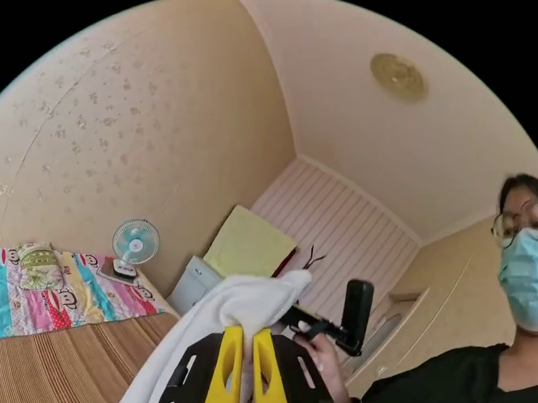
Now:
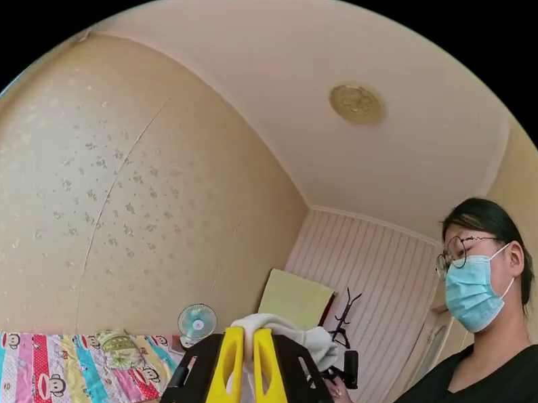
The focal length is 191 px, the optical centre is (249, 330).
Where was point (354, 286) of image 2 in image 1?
[318, 247]
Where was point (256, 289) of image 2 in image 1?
[213, 222]
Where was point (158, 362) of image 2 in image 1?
[80, 284]
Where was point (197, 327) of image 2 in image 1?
[134, 248]
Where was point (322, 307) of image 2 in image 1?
[281, 258]
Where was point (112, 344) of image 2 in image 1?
[31, 259]
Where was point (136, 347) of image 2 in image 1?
[58, 265]
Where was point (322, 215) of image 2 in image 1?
[307, 167]
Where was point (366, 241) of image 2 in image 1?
[346, 207]
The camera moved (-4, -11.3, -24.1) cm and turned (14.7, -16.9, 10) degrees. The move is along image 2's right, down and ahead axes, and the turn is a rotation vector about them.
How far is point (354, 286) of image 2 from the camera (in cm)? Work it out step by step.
Same point in image 1: (318, 247)
Lens distortion: too large to triangulate
Depth: about 234.5 cm
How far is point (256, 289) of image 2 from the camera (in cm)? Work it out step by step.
Same point in image 1: (213, 222)
Lens distortion: too large to triangulate
Depth: about 262.6 cm
